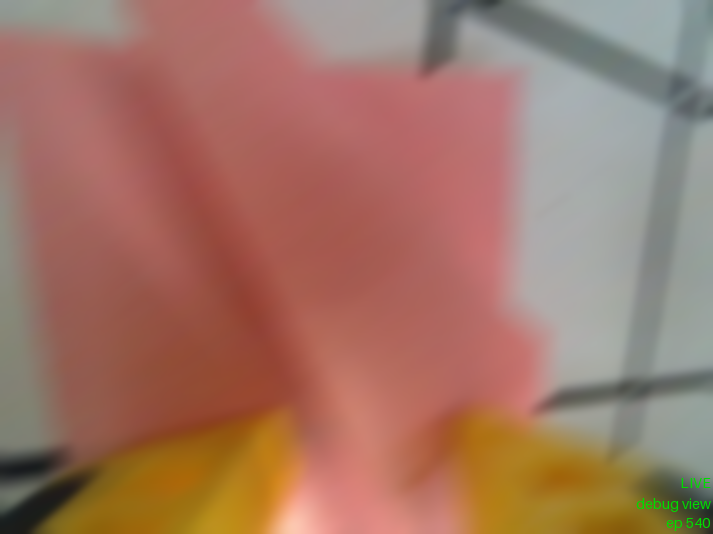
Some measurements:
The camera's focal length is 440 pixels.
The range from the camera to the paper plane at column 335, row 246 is 8.8 centimetres.
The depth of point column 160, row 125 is 7.4 centimetres.
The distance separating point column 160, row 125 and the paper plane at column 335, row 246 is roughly 3.8 centimetres.
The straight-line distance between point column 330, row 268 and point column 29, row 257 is 5.0 centimetres.
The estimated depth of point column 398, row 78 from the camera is 9.2 centimetres.
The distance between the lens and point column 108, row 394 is 7.6 centimetres.
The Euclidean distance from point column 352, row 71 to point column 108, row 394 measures 7.5 centimetres.
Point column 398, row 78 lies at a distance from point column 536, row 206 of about 5.2 centimetres.
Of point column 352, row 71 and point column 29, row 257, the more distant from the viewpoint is point column 352, row 71.
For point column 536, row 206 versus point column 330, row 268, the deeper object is point column 536, row 206.
